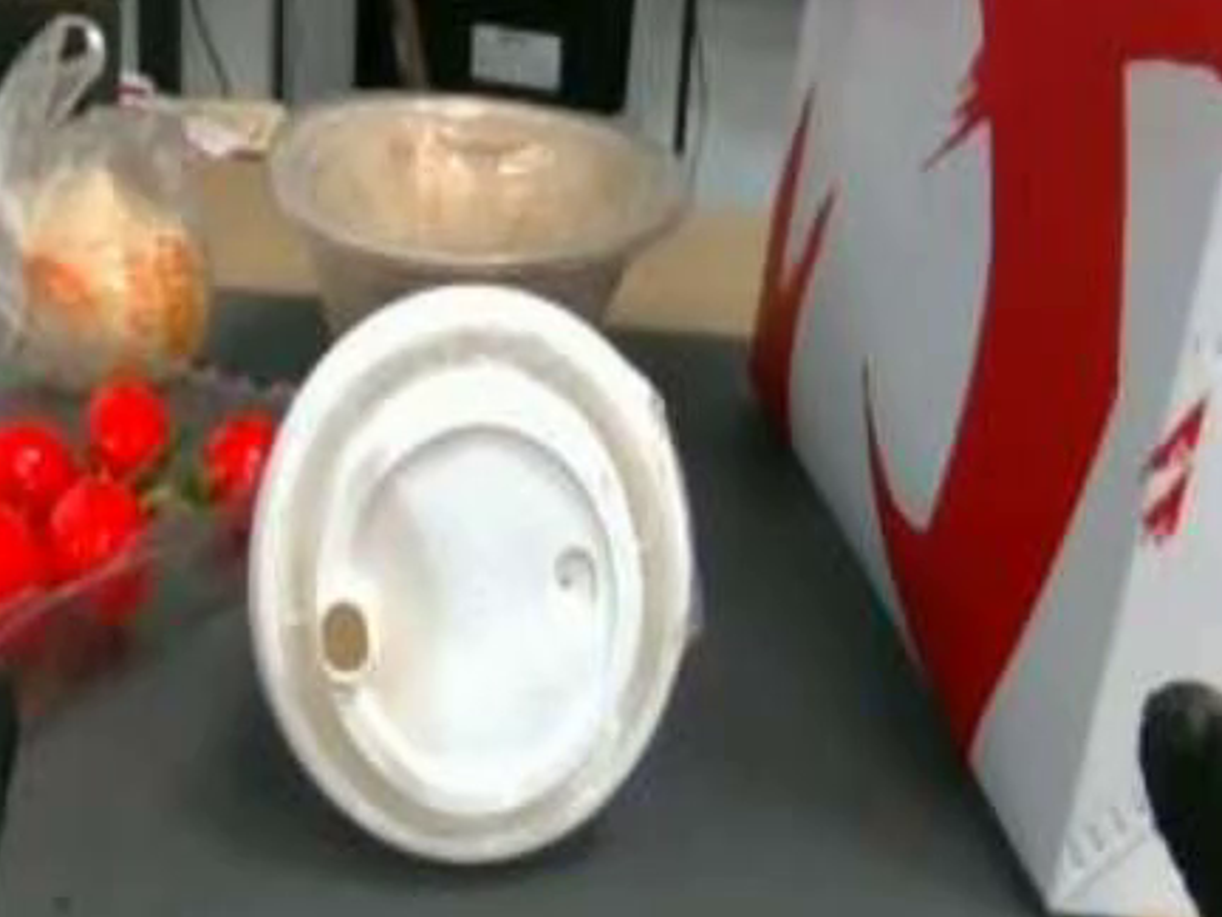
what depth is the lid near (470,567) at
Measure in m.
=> 0.290
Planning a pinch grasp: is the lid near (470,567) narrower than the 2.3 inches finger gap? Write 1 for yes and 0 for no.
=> 0
